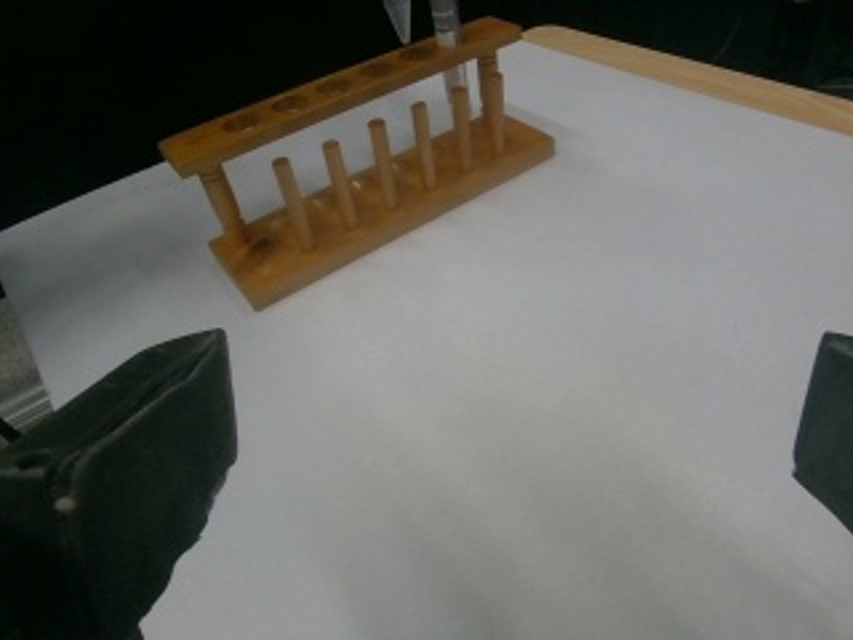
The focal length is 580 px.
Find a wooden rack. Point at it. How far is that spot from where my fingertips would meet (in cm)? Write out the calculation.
Where the fingertips would meet: at (501, 353), depth ~ 11.2 cm
Wooden rack: at (278, 252), depth ~ 35.2 cm
Ahead = object depth - fingertip depth = 35.2 - 11.2 = 24.0 cm
Right of the fingertips ~ -11.6 cm
Down from the fingertips ~ -4.8 cm
Straight-line distance = sqrt(ahead**2 + right**2 + down**2) = sqrt(24.0**2 + (-11.6)**2 + (-4.8)**2) = 27.1 cm
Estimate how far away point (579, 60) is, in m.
0.546
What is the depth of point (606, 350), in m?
0.289
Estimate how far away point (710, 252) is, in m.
0.333
